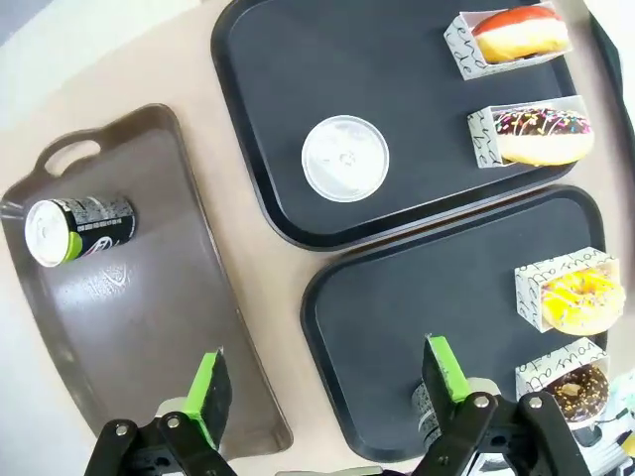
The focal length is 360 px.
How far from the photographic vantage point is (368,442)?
0.377m

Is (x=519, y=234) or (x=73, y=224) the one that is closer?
(x=73, y=224)

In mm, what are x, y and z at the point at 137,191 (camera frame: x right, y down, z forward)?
(-182, -52, 331)

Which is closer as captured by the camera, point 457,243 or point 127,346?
point 457,243

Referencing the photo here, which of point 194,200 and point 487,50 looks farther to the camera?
point 194,200

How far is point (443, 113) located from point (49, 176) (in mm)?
426

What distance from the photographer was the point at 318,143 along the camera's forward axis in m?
0.203

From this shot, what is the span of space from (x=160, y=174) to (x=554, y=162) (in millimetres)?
348

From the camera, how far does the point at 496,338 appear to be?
0.345 metres

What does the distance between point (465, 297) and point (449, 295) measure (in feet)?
0.058

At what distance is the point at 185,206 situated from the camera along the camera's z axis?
33.2 centimetres

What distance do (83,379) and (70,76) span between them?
38.0 centimetres

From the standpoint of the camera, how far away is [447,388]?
11.4 cm

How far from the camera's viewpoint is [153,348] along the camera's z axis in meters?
0.365

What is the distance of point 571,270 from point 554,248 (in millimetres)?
41

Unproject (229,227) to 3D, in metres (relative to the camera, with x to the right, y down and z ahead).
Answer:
(-0.083, -0.014, 0.335)

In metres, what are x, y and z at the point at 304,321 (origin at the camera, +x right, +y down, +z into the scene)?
(-0.013, 0.076, 0.341)

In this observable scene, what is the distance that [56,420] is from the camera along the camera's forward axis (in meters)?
0.414

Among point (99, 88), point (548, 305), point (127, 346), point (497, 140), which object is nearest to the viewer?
point (497, 140)

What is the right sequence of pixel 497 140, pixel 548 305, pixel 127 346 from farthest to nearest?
pixel 127 346, pixel 548 305, pixel 497 140

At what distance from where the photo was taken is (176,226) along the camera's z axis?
0.336 metres

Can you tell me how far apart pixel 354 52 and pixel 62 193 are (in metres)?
0.348

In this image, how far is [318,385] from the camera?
363 mm
